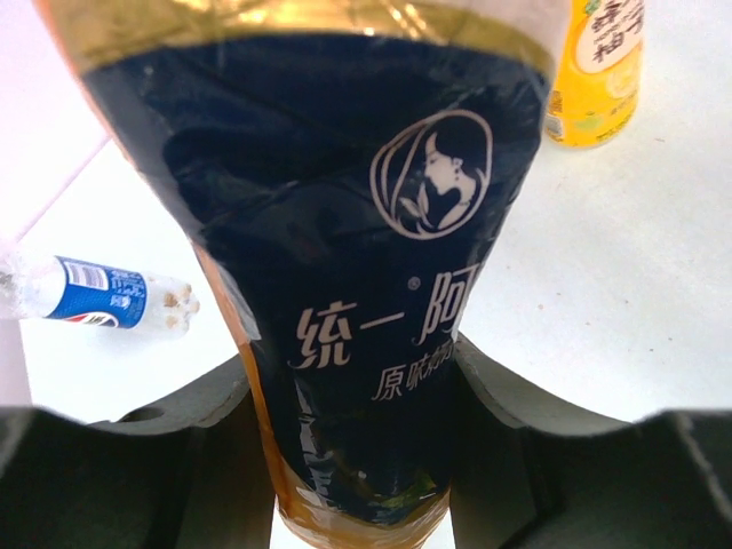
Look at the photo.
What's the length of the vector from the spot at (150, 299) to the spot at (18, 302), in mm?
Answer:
Looks like 107 mm.
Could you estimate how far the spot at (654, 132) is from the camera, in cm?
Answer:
Estimated at 31.1 cm.
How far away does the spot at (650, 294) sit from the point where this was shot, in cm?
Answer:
I'd estimate 29.3 cm.
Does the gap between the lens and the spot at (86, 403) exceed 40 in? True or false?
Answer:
false
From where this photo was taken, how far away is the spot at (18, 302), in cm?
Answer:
Its depth is about 33.7 cm.
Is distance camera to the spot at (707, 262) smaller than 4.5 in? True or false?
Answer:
false
